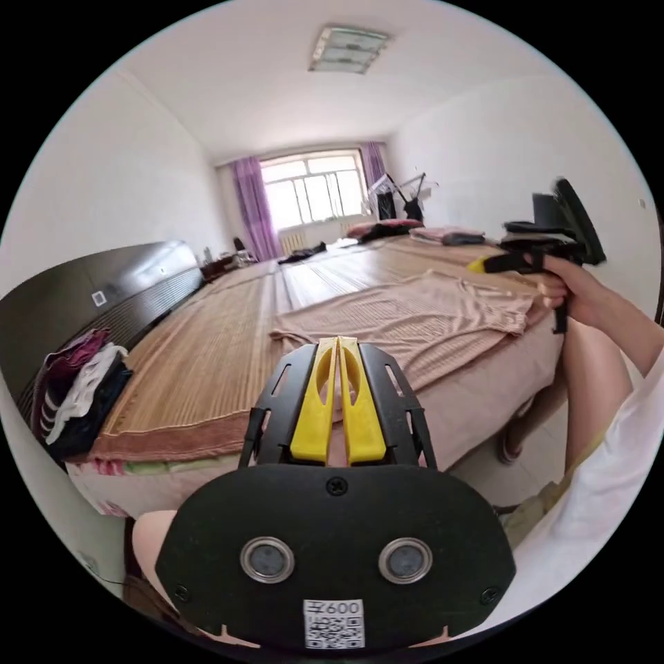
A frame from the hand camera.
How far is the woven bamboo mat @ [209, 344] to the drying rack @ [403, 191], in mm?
4100
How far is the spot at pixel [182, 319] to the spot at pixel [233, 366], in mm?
883
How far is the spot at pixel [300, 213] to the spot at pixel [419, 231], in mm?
3969
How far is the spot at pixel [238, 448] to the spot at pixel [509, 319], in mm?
639
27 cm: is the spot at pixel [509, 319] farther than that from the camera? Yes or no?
Yes
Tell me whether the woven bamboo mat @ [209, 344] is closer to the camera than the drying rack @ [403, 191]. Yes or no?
Yes
